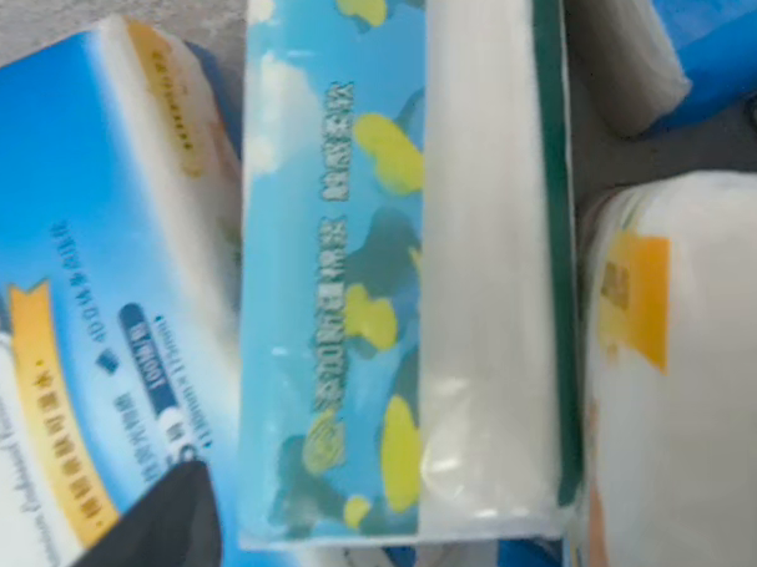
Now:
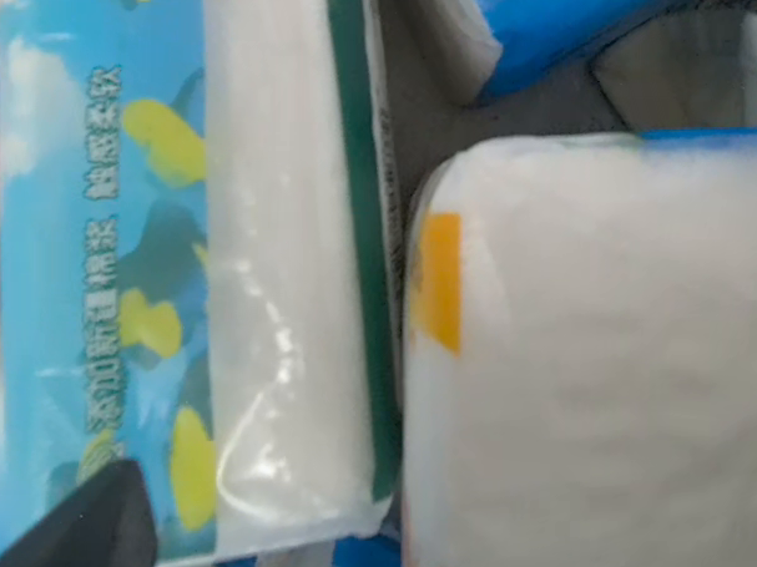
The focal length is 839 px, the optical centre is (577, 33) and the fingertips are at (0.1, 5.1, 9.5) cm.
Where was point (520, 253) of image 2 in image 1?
[723, 281]
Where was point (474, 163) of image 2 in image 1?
[682, 192]
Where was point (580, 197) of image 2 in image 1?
out of view
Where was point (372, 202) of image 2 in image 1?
[563, 221]
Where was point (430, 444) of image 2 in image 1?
[630, 453]
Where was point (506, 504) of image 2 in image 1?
[705, 516]
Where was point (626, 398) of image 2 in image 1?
out of view
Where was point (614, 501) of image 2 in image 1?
out of view
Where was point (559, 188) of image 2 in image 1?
out of view
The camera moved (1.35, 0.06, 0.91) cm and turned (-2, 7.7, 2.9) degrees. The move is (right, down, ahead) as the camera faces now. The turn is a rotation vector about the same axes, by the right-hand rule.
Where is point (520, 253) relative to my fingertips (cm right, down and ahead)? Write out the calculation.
Same point in image 1: (723, 281)
Lens distortion: small
Corrected for the turn = (723, 281) rotated by (2, -7.7, -2.9) degrees = (619, 241)
Shift in x = 619 - 520 = 99 px
Pixels from centre = 619 - 577 = 42 px
Depth = (focal length · move right - pixels from centre · move ahead) / shift = (839 · 1.35 - 42 · 0.91) / 99 = (1132.65 - 38.22) / 99 = 1094.43 / 99 = 11.1 cm
Right of the camera ≈ -0.7 cm
Down from the camera ≈ 2.7 cm
From the fingertips = (right, down, depth) - fingertips = (-0.7, 2.7, 11.1) - (0.1, 5.1, 9.5) = (-0.8, -2.4, 1.6) cm
If I closed now, would that point be between the fingertips? no
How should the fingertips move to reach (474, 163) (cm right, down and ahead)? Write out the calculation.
Same point in image 1: (682, 192)
Lens distortion: small
Corrected for the turn = (682, 192) rotated by (2, -7.7, -2.9) degrees = (576, 158)
Shift in x = 576 - 474 = 102 px
Pixels from centre = 576 - 577 = -1 px
Depth = (focal length · move right - pixels from centre · move ahead) / shift = (839 · 1.35 - (-1) · 0.91) / 102 = (1132.65 - (-0.91)) / 102 = 1133.56 / 102 = 11.1 cm
Right of the camera = (x - centre x) · depth / focal length = (474 - 577) · 11.1 / 839 = -1.4 cm
Down from the camera = (y - centre y) · depth / focal length = (163 - 33) · 11.1 / 839 = 1.7 cm
From the fingertips = (right, down, depth) - fingertips = (-1.4, 1.7, 11.1) - (0.1, 5.1, 9.5) = (-1.5, -3.4, 1.6) cm
If I closed now, would that point be between the fingertips? no
